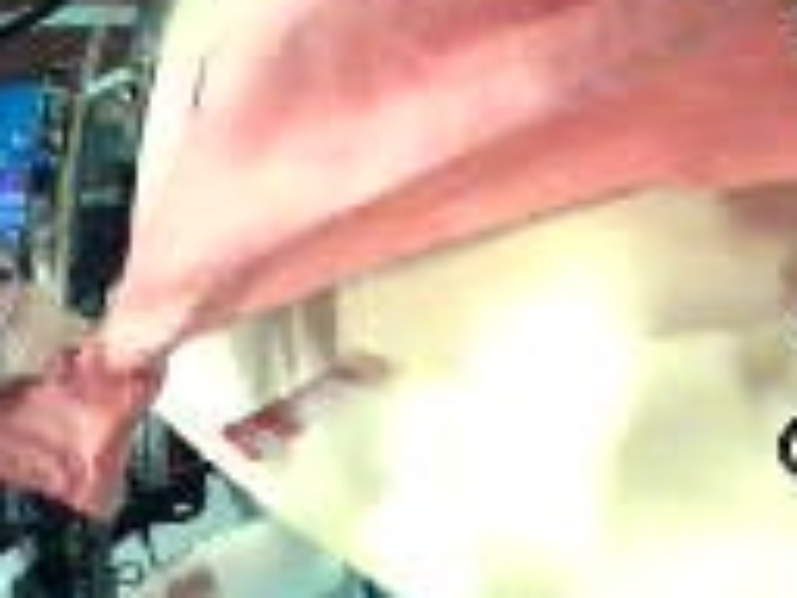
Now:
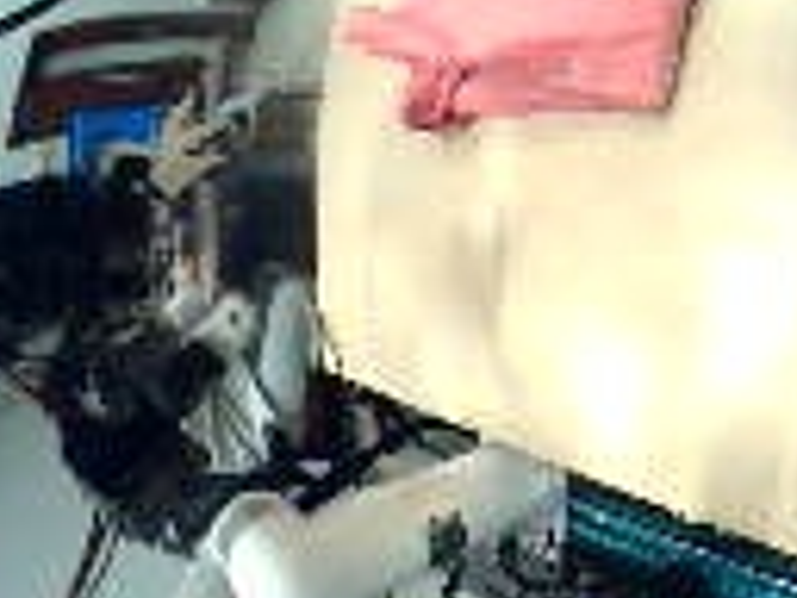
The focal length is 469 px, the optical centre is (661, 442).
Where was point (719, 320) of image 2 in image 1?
[470, 408]
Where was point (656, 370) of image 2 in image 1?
[407, 464]
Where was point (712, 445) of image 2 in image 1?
[480, 567]
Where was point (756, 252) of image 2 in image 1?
[513, 312]
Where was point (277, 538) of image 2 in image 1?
out of view
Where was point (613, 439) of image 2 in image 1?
[374, 538]
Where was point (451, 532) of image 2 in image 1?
out of view
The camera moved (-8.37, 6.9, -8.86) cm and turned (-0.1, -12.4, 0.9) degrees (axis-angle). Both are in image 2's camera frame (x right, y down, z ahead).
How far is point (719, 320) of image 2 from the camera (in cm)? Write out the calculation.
Same point in image 1: (470, 408)
Lens distortion: too large to triangulate
Estimated depth ≈ 32.1 cm
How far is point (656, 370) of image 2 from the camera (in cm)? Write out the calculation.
Same point in image 1: (407, 464)
Lens distortion: too large to triangulate
Estimated depth ≈ 35.9 cm
